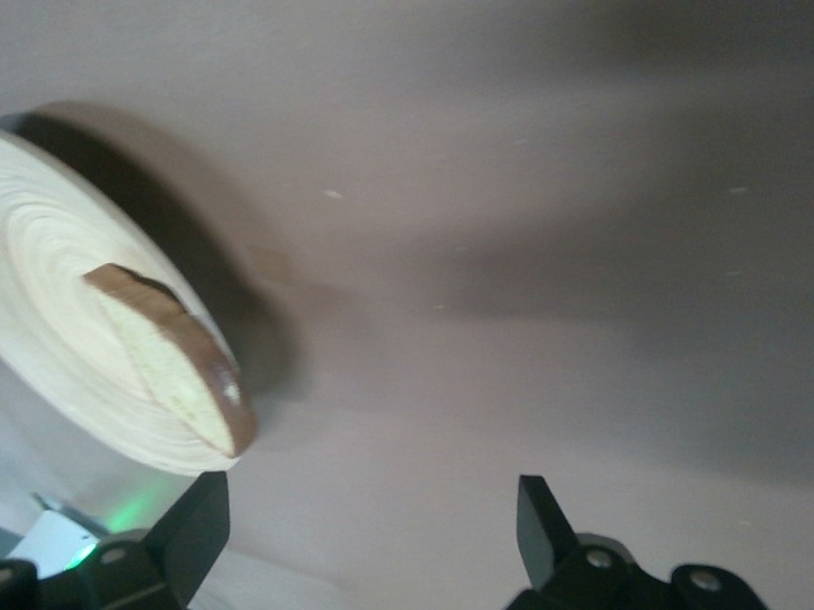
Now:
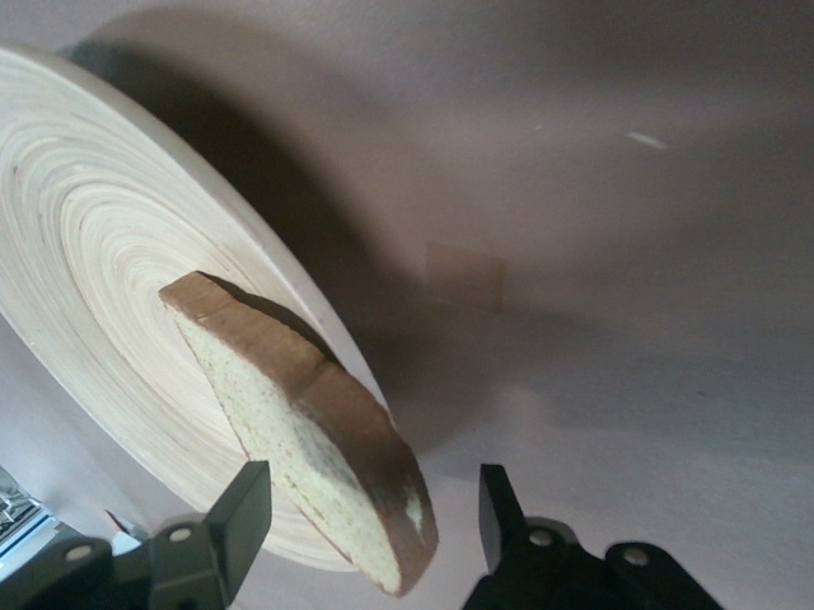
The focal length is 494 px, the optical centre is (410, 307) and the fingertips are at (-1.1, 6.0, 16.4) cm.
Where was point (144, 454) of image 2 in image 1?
[72, 408]
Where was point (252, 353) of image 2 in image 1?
[141, 308]
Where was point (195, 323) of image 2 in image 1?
[106, 295]
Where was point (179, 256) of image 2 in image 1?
[96, 253]
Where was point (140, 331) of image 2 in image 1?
[68, 308]
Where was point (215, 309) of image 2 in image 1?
[120, 286]
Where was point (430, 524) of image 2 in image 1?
[247, 402]
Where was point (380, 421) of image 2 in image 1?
[209, 341]
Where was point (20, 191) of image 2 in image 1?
out of view
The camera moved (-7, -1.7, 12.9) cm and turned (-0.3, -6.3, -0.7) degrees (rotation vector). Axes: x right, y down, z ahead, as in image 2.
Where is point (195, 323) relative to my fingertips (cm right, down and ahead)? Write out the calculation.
In image 1: (106, 295)
Lens distortion: small
With the camera's turn undone = (106, 295) rotated by (0.3, 6.3, 0.7) degrees = (177, 290)
Shift in y = 290 - 323 = -33 px
Pixels from centre = 290 - 307 = -17 px
Depth = (focal length · move down - pixels from centre · move ahead) / shift = (494 · (-1.7) - (-17) · 12.9) / (-33) = (-839.8 - (-219.3)) / (-33) = -620.5 / (-33) = 18.8 cm
Right of the camera = (x - centre x) · depth / focal length = (195 - 410) · 18.8 / 494 = -8.2 cm
Down from the camera = (y - centre y) · depth / focal length = (323 - 307) · 18.8 / 494 = 0.6 cm
From the fingertips = (right, down, depth) - fingertips = (-8.2, 0.6, 18.8) - (-1.1, 6.0, 16.4) = (-7.1, -5.4, 2.4) cm
Between the fingers? no
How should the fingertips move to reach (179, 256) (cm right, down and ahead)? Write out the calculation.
In image 1: (96, 253)
Lens distortion: small, but the parallax is too slight for a reliable depth
Depth ≈ 22.1 cm
Right of the camera = (x - centre x) · depth / focal length = (179 - 410) · 22.1 / 494 = -10.3 cm
Down from the camera = (y - centre y) · depth / focal length = (256 - 307) · 22.1 / 494 = -2.3 cm
From the fingertips = (right, down, depth) - fingertips = (-10.3, -2.3, 22.1) - (-1.1, 6.0, 16.4) = (-9.2, -8.3, 5.7) cm
Between the fingers? no
